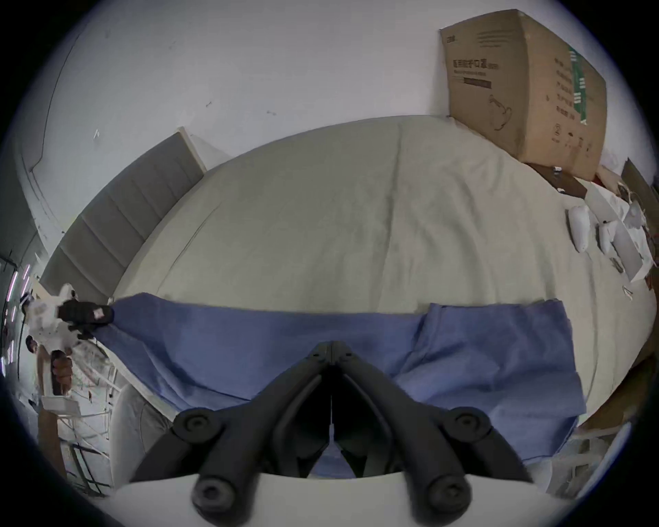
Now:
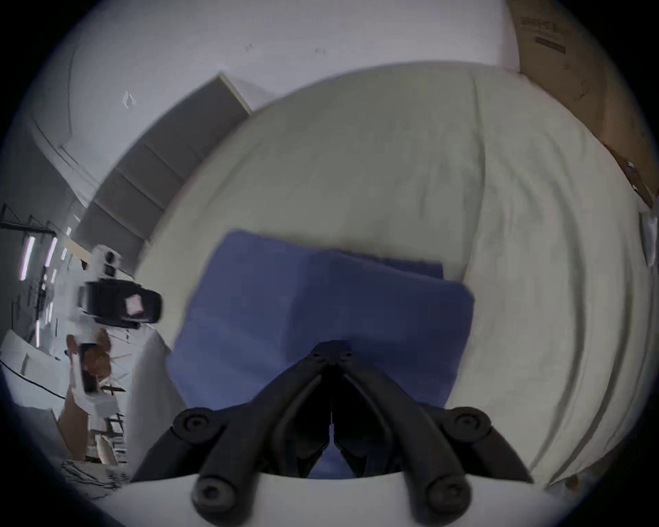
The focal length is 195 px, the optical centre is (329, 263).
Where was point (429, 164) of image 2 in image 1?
[346, 233]
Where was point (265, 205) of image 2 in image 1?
[223, 273]
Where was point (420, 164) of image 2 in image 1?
[339, 234]
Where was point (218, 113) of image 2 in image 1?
[177, 172]
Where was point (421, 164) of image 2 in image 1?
[340, 234]
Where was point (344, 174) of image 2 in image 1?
[283, 246]
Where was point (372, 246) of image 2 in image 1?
[304, 302]
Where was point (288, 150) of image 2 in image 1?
[240, 221]
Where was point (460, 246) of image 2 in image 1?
[366, 294]
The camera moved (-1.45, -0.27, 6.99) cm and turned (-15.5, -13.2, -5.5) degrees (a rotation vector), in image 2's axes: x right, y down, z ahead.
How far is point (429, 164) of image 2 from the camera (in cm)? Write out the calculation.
Same point in image 1: (346, 233)
Lens distortion: too large to triangulate
Depth by eye ≈ 17.9 cm
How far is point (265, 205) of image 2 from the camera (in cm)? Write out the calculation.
Same point in image 1: (223, 273)
Lens distortion: too large to triangulate
Depth by eye ≈ 25.8 cm
